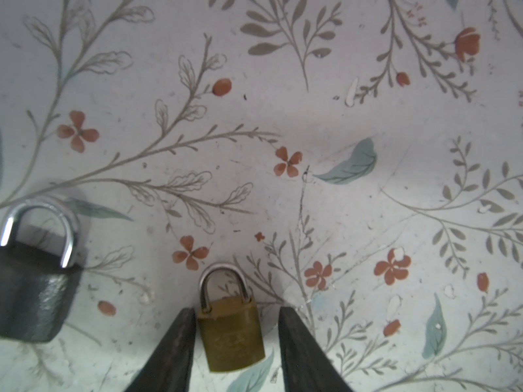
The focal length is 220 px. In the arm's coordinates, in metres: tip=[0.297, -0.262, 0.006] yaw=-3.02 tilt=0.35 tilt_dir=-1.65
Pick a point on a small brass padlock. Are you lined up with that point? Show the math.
Small brass padlock: at (227, 317)
Where the gripper would land: (235, 320)
Gap right in the image ≈ -0.004 m
Gap up in the image ≈ 0.005 m
Image right, in the arm's axes = (cos(yaw), sin(yaw)) = (cos(-3.02), sin(-3.02)) = (-0.993, -0.121)
Image up, in the arm's axes = (-sin(yaw), cos(yaw)) = (0.121, -0.993)
Move = gap right * image right + gap up * image up = -0.004 * (-0.993, -0.121) + 0.005 * (0.121, -0.993) = (0.005, -0.004) m
Goal = tip + move = (0.297, -0.262) + (0.005, -0.004) = (0.302, -0.266) m
Length of the move = sqrt(0.005^2 + (-0.004)^2) = 0.006 m
Lined up (within 0.02 m)? 0.006 < 0.02, so yes
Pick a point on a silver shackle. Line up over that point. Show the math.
Silver shackle: at (50, 203)
Where the gripper would land: (235, 320)
Gap right in the image ≈ -0.072 m
Gap up in the image ≈ 0.048 m
Image right, in the arm's axes = (cos(yaw), sin(yaw)) = (cos(-3.02), sin(-3.02)) = (-0.993, -0.121)
Image up, in the arm's axes = (-sin(yaw), cos(yaw)) = (0.121, -0.993)
Move = gap right * image right + gap up * image up = -0.072 * (-0.993, -0.121) + 0.048 * (0.121, -0.993) = (0.077, -0.039) m
Goal = tip + move = (0.297, -0.262) + (0.077, -0.039) = (0.374, -0.301) m
Length of the move = sqrt(0.077^2 + (-0.039)^2) = 0.086 m
Already lined up (within 0.02 m)? 0.086 >= 0.02, so no
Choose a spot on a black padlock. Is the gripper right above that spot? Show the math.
Black padlock: at (26, 281)
Where the gripper would land: (235, 320)
Gap right in the image ≈ -0.077 m
Gap up in the image ≈ 0.023 m
Image right, in the arm's axes = (cos(yaw), sin(yaw)) = (cos(-3.02), sin(-3.02)) = (-0.993, -0.121)
Image up, in the arm's axes = (-sin(yaw), cos(yaw)) = (0.121, -0.993)
Move = gap right * image right + gap up * image up = -0.077 * (-0.993, -0.121) + 0.023 * (0.121, -0.993) = (0.079, -0.014) m
Goal = tip + move = (0.297, -0.262) + (0.079, -0.014) = (0.376, -0.276) m
Length of the move = sqrt(0.079^2 + (-0.014)^2) = 0.080 m
Lined up (within 0.02 m)? 0.080 >= 0.02, so no
